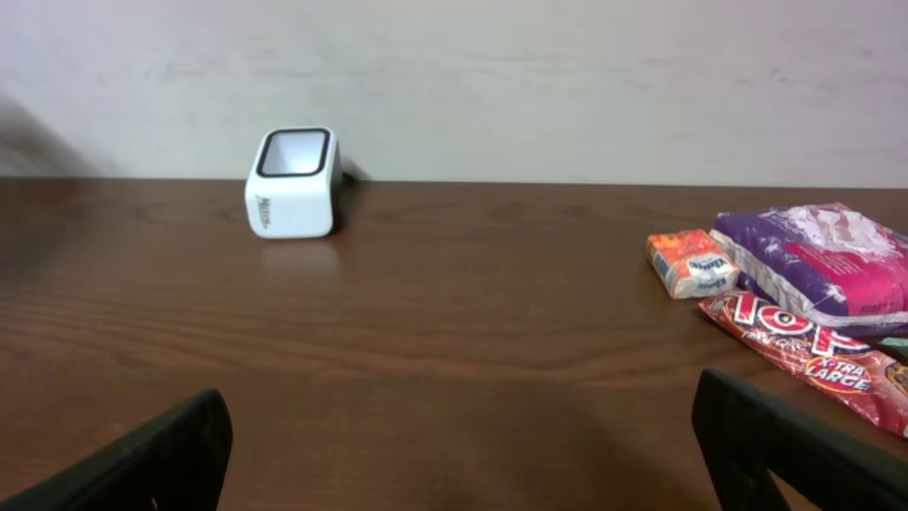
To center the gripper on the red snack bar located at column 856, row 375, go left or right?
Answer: Right.
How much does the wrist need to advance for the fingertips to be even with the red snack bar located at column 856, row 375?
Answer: 0.165 m.
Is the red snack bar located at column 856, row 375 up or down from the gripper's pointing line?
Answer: Down.
